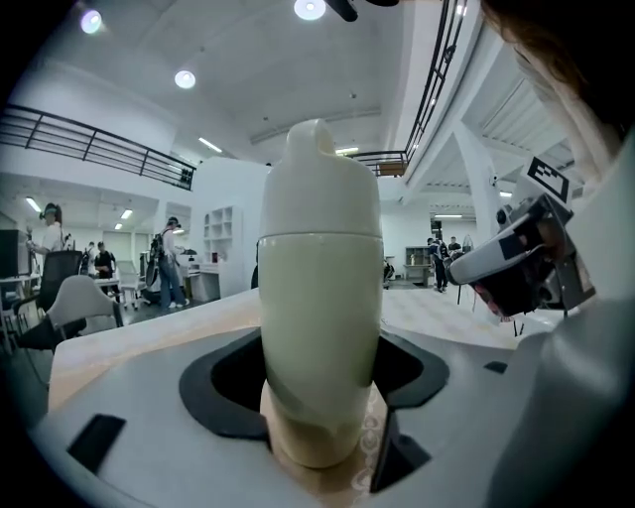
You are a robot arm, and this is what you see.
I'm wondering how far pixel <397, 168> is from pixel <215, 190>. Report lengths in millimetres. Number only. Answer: 4810
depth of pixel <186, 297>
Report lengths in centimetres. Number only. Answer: 253.4
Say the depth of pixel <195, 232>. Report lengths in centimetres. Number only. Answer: 314.4
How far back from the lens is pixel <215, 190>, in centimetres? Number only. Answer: 303.0
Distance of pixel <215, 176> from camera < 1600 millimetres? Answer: no
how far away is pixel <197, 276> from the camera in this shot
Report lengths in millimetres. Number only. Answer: 2453
